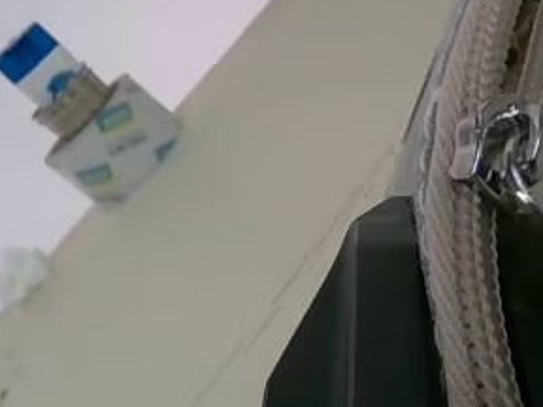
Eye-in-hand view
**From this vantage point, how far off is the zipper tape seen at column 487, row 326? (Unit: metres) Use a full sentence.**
The zipper tape seen at column 487, row 326 is at a depth of 0.063 m.

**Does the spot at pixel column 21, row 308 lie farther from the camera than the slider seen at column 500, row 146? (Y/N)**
Y

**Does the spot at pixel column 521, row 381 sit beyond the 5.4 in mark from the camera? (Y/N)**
N

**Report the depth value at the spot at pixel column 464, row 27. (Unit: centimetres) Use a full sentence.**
The camera sees the spot at pixel column 464, row 27 at a depth of 7.9 cm.

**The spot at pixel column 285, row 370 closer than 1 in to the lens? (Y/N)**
N

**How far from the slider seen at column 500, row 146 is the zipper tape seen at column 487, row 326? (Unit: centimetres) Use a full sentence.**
Between the zipper tape seen at column 487, row 326 and the slider seen at column 500, row 146, the distance is 1.8 cm.

